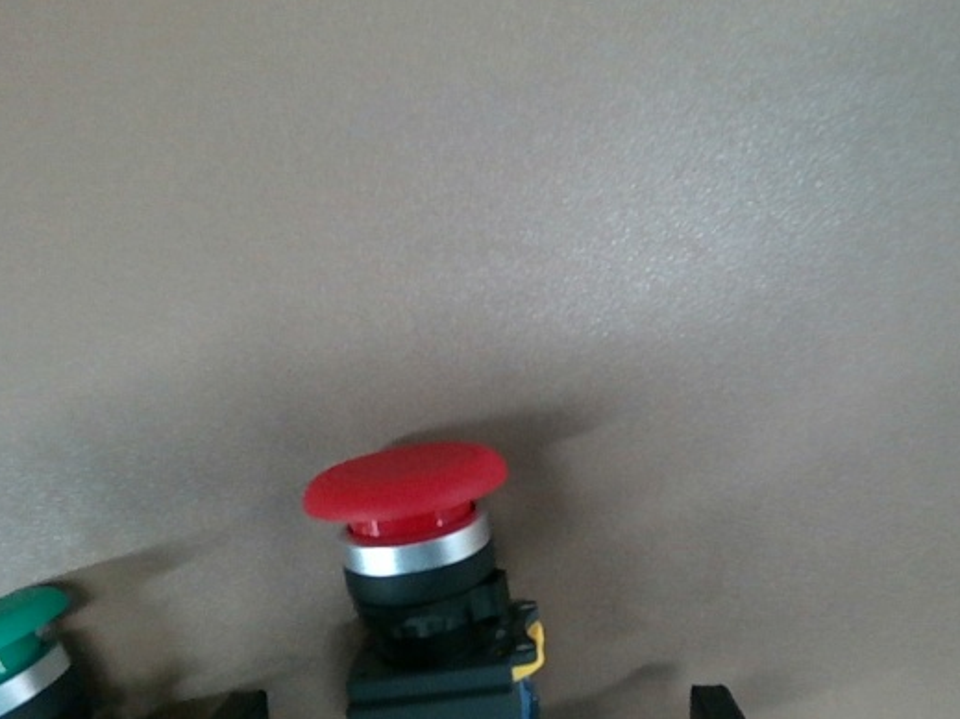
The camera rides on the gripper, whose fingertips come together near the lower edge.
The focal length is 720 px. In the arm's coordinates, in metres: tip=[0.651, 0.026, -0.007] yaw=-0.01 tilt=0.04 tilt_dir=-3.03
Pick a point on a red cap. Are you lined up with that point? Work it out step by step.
Red cap: pixel (415, 492)
Going straight down, the gripper lands at: (480, 701)
Offset right in the image ≈ -0.010 m
Offset up in the image ≈ 0.052 m
Image right, in the arm's axes = (cos(yaw), sin(yaw)) = (cos(-0.01), sin(-0.01)) = (1.000, -0.010)
Image up, in the arm's axes = (-sin(yaw), cos(yaw)) = (0.010, 1.000)
Move = offset right × image right + offset up × image up = -0.010 × (1.000, -0.010) + 0.052 × (0.010, 1.000) = (-0.009, 0.052) m
New position = tip + move = (0.651, 0.026) + (-0.009, 0.052) = (0.642, 0.078) m
Distance to move = √((-0.009)² + 0.052²) = 0.053 m
Lined up (within 0.02 m)? 0.053 ≥ 0.02, so no
